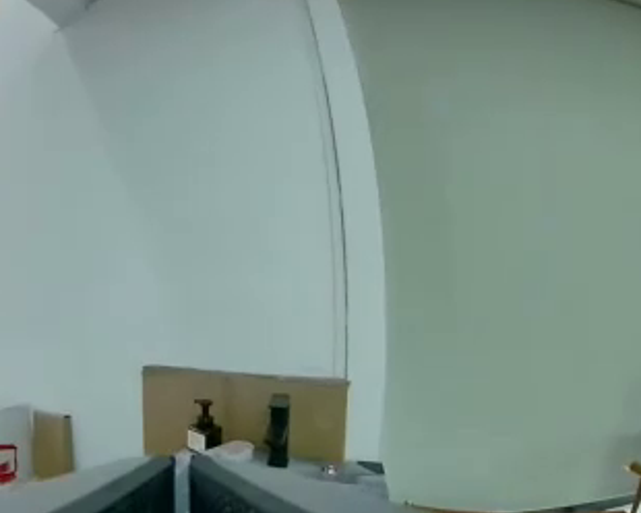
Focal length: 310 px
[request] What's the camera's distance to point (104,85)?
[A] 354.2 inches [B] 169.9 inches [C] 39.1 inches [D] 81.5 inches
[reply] [C] 39.1 inches
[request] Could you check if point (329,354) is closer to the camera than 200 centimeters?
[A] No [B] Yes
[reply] [B] Yes
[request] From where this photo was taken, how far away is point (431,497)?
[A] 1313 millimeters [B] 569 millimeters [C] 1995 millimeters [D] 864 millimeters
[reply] [D] 864 millimeters
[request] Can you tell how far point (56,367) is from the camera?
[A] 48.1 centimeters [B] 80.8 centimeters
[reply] [B] 80.8 centimeters
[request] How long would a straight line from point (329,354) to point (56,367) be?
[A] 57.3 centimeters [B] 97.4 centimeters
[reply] [B] 97.4 centimeters
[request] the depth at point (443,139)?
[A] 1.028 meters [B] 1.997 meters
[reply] [A] 1.028 meters
